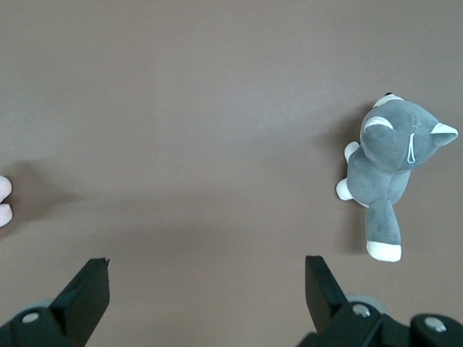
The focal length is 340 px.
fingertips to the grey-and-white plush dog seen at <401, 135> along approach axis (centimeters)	33
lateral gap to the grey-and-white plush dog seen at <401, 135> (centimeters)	right by 27
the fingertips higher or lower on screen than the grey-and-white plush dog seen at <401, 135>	lower
